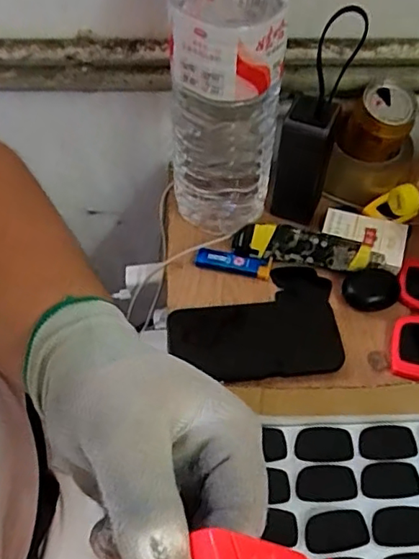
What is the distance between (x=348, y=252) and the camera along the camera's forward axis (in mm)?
594

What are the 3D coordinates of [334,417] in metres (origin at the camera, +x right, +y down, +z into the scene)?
(0.108, 0.120, 0.479)

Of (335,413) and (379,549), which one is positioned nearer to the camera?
(379,549)

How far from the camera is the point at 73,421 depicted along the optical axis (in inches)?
8.24

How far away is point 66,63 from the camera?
24.03 inches

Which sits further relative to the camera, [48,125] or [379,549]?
[48,125]

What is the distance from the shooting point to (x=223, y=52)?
1.546 ft

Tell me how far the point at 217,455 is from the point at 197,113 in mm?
384

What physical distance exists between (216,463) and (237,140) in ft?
1.26

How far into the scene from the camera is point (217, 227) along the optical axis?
64.1 cm

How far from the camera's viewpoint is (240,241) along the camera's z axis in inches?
24.51

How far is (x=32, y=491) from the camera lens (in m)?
0.31

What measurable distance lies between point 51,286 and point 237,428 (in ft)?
0.45

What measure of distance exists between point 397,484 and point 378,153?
1.161 ft

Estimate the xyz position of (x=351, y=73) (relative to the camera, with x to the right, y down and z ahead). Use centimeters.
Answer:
(15.4, -22.1, 63.0)

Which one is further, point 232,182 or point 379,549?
point 232,182

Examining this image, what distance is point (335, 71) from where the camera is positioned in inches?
24.60

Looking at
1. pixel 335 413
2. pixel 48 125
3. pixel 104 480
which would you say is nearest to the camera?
pixel 104 480

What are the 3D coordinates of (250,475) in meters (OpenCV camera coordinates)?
(0.015, 0.075, 0.208)

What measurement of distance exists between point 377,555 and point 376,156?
0.41 m

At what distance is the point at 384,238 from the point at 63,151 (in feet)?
1.35

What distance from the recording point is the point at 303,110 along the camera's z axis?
558 millimetres

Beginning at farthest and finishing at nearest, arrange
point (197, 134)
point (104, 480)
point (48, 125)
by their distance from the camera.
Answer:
point (48, 125)
point (197, 134)
point (104, 480)
